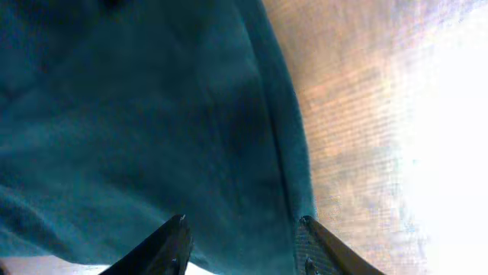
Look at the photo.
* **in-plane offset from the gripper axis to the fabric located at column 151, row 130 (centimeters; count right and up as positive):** [-4.3, 2.5]
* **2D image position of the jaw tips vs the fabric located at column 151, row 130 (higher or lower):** lower
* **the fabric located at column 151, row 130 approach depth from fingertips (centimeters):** 3.7
